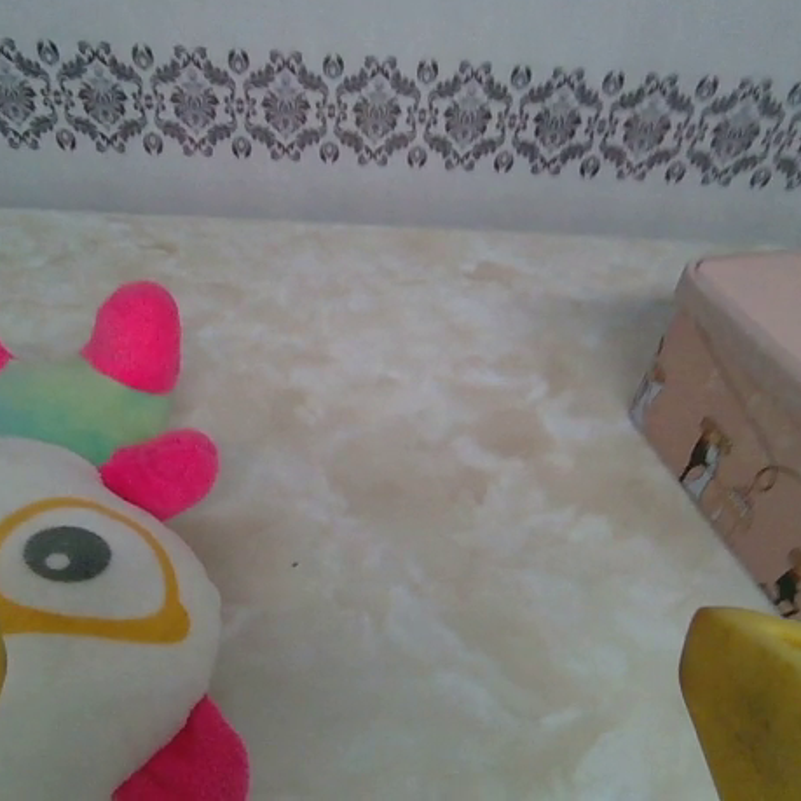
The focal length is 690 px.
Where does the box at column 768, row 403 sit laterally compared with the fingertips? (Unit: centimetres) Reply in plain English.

Probably 16.0 centimetres right.

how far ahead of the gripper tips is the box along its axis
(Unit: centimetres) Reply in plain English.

15.8 centimetres.

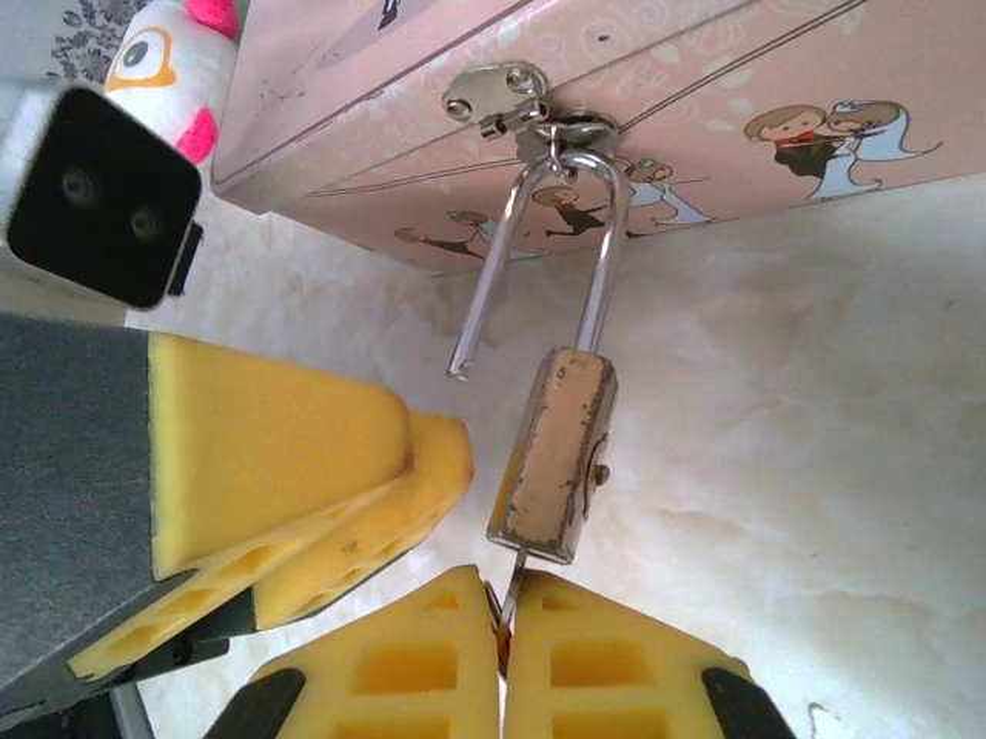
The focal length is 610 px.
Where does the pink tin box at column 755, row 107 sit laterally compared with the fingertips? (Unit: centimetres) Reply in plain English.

Probably 4.6 centimetres right.

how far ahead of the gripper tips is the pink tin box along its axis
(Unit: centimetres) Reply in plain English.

4.8 centimetres.

